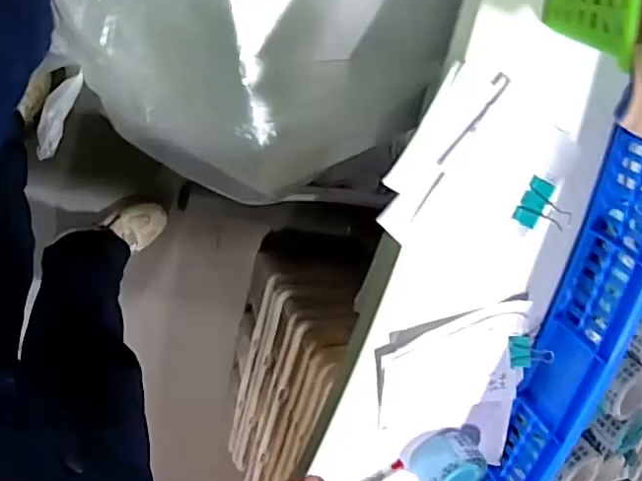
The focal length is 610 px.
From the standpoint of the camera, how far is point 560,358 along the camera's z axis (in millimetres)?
567

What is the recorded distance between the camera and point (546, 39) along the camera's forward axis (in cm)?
44.7

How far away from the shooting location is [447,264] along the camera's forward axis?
502mm

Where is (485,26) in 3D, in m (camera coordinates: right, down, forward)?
(0.126, -0.155, 0.420)

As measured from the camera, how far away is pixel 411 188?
450 millimetres

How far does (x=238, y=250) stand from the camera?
1266 mm

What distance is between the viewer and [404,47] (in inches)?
23.40

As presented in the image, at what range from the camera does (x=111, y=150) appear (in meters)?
1.065

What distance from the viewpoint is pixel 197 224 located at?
1184 millimetres

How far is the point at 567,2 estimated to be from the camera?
401mm
